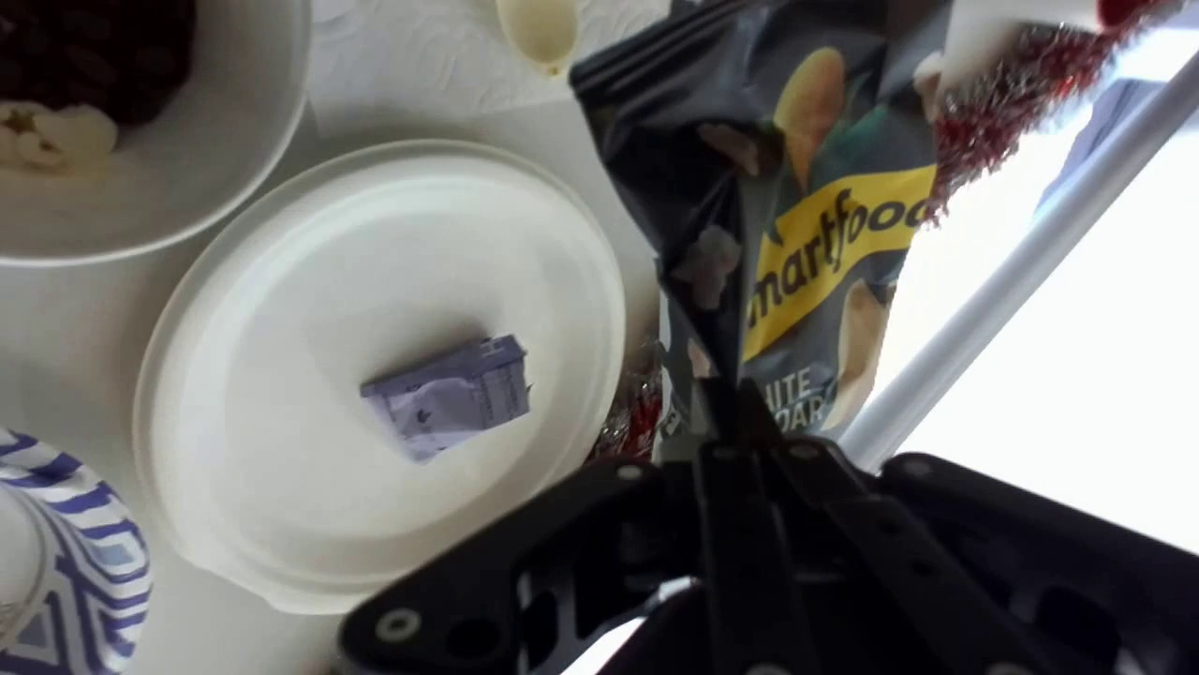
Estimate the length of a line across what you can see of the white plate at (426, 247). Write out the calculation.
True size ~ 21.3 cm
Edge pixels: (151, 498), (597, 224)
Size in the image = sqrt((597 - 151)**2 + (498 - 224)**2) = 523 px
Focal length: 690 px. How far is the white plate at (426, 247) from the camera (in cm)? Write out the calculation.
Depth = focal length * true size / size in the image = 690 * 21.3 / 523 = 28.1 cm
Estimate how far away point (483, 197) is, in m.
0.294
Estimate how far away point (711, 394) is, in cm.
15.6
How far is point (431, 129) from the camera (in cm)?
27.8
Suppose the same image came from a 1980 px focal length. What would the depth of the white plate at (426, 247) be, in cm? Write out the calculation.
Depth = focal length * true size / size in the image = 1980 * 21.3 / 523 = 80.6 cm
